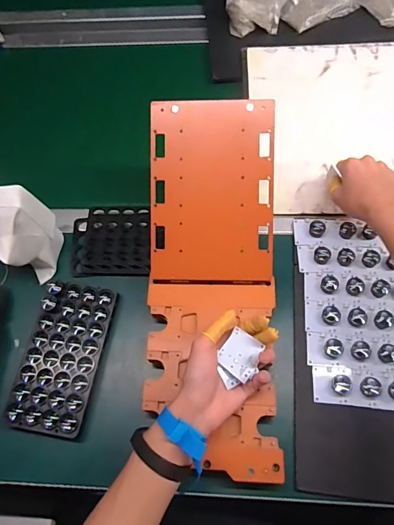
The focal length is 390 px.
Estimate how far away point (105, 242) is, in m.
0.58
